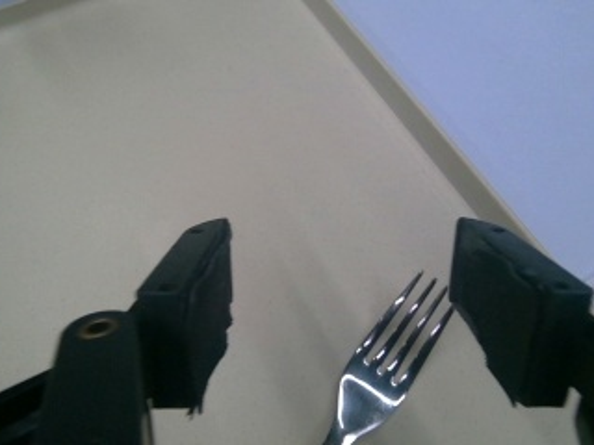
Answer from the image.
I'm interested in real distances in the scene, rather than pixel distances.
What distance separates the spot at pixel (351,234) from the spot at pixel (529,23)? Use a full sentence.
The straight-line distance between the spot at pixel (351,234) and the spot at pixel (529,23) is 18.2cm.
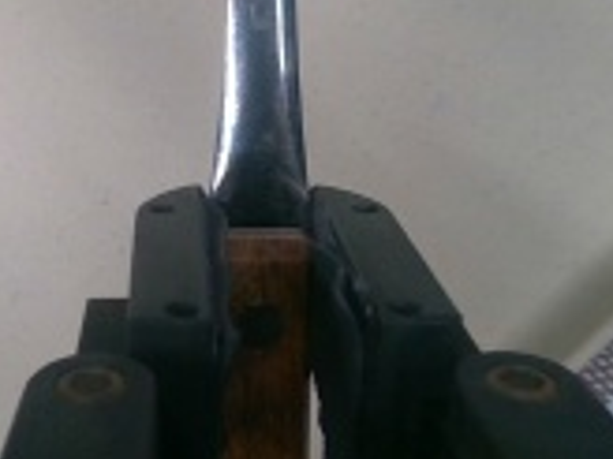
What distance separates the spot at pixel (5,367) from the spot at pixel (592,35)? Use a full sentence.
The straight-line distance between the spot at pixel (5,367) and the spot at pixel (592,35) is 13.7cm.
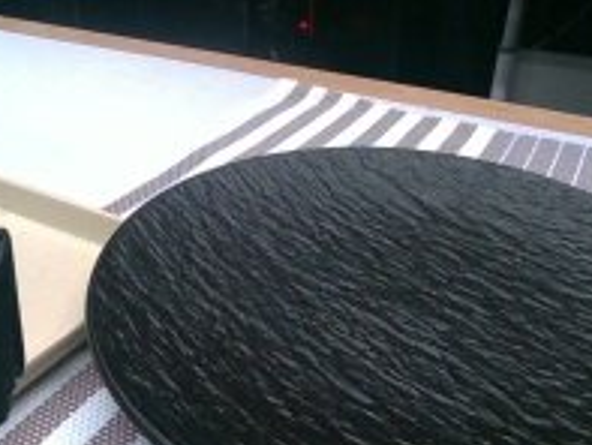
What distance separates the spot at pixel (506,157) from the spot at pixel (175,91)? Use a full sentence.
The straight-line distance between the spot at pixel (506,157) and the spot at pixel (175,91) is 22.4cm.
